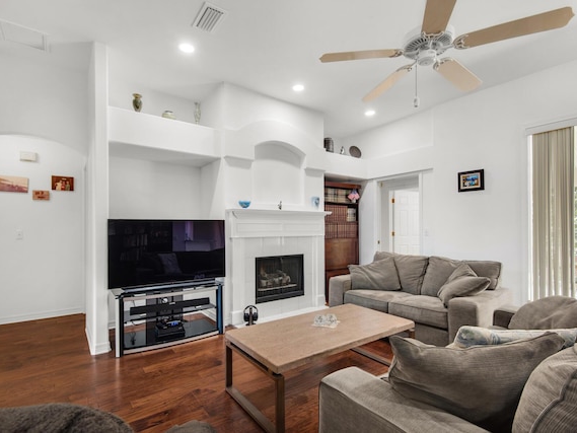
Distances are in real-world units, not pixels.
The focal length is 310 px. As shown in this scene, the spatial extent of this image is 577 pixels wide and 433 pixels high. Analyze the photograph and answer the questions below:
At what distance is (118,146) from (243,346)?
2579mm

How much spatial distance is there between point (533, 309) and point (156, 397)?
2674 millimetres

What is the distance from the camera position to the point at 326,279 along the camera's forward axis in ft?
17.0

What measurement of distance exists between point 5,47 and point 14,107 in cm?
57

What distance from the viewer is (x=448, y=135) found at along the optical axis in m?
4.42

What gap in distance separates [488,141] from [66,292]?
596 cm

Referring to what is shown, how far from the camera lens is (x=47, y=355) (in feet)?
9.69

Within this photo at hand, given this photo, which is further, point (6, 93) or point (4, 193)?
point (4, 193)

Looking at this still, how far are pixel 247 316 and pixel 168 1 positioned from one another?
3138 millimetres

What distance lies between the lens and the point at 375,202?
5566 mm

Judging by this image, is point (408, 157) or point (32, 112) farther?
point (408, 157)

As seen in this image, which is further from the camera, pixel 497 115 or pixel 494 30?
pixel 497 115

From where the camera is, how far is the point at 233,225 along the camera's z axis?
384 cm

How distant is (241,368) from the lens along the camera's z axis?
2.69 metres

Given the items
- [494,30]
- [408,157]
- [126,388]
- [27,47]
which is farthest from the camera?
[408,157]

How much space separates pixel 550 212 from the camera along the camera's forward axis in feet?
11.3

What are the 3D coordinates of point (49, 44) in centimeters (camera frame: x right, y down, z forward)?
(-232, -167, 301)

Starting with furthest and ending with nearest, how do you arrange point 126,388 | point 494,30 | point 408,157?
1. point 408,157
2. point 126,388
3. point 494,30

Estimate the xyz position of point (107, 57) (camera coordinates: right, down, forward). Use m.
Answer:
(-1.90, -1.68, 3.27)

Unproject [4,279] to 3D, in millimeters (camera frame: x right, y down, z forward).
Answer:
(-3548, 786, 3889)

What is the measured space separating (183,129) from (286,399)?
2983mm

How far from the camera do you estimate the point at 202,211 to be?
4.42 m

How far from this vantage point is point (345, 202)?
5623 mm
